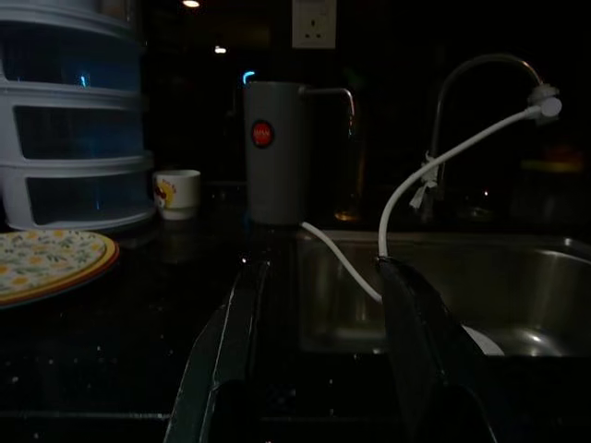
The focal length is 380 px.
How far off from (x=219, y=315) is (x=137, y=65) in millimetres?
718

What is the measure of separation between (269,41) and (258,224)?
345 millimetres

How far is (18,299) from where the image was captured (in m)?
0.33

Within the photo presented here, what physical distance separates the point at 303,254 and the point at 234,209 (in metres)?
0.19

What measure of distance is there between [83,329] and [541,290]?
0.71 meters

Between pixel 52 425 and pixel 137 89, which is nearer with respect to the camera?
pixel 52 425

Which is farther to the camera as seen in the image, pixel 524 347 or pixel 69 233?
pixel 524 347

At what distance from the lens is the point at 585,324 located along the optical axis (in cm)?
60.5

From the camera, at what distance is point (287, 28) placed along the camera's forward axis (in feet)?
2.28

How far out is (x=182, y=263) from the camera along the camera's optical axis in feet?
1.56

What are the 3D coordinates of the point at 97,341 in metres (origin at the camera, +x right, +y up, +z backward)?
(-0.162, -0.104, -0.306)

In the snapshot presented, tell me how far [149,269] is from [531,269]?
0.64 m

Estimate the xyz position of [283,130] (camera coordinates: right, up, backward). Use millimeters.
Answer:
(-20, 137, -615)

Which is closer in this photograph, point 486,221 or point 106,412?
point 106,412

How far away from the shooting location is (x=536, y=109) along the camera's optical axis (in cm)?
56.6

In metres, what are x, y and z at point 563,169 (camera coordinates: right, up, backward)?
(0.491, 0.082, -0.683)

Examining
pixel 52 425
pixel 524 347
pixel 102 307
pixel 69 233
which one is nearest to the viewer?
pixel 52 425

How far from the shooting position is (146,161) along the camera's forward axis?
0.64m

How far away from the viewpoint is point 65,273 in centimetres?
38.8

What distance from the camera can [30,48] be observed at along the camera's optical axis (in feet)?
1.80

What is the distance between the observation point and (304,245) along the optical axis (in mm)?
654

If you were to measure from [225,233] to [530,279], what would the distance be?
1.792 ft

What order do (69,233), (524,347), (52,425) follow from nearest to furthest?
(52,425) → (69,233) → (524,347)
